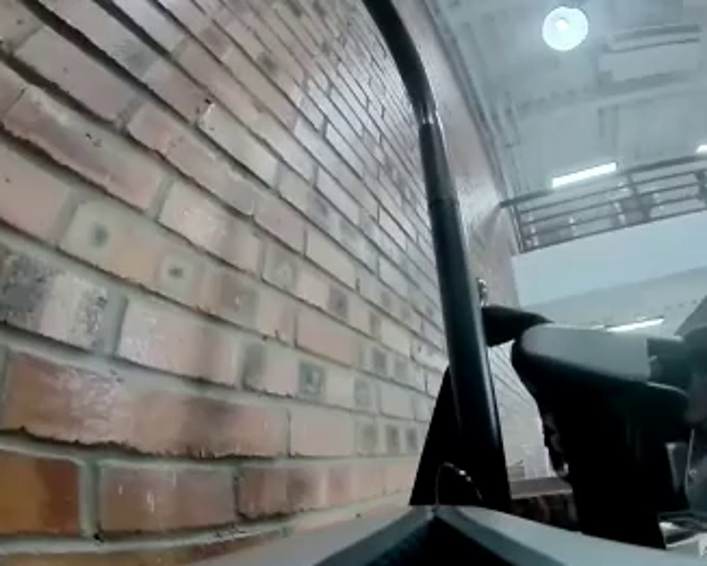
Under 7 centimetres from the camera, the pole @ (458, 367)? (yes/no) No.
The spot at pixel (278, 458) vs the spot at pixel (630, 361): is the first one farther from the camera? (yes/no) Yes.
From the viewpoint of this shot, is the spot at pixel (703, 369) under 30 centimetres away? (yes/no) Yes.
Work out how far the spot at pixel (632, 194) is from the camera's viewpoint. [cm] 313.9
